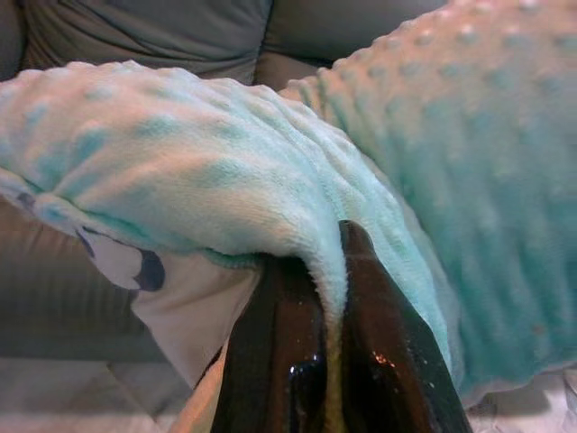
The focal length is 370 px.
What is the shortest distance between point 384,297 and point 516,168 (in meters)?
0.089

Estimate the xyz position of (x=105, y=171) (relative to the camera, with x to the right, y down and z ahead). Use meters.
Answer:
(-0.045, -0.011, 0.089)

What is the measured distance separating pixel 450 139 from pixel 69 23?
93.8 cm

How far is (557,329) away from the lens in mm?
130

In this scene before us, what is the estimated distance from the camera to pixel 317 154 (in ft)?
0.397

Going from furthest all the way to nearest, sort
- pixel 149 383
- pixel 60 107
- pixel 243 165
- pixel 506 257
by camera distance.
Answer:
pixel 149 383 > pixel 506 257 > pixel 60 107 > pixel 243 165

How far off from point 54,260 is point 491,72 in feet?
1.822

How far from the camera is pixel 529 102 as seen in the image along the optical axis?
0.123 m

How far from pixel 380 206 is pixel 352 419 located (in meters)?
0.075

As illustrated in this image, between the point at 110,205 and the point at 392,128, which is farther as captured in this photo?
the point at 392,128

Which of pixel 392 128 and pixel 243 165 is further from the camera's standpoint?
pixel 392 128

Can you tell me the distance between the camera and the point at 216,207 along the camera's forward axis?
0.075 m

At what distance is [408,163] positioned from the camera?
0.452 feet

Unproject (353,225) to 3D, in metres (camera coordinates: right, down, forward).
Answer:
(0.015, 0.002, 0.086)

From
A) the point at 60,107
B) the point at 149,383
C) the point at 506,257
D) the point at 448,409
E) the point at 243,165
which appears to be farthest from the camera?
the point at 149,383

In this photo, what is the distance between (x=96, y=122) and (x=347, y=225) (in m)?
0.069

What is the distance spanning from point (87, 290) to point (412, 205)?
0.508 m

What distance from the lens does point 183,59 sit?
2.896ft

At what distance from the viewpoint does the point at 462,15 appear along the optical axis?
0.149 m

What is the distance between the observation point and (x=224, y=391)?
58mm

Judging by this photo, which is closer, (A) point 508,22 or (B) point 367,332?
(B) point 367,332

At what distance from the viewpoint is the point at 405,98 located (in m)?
0.146

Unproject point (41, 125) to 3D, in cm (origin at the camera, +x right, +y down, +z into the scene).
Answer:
(-7.2, -2.6, 10.5)
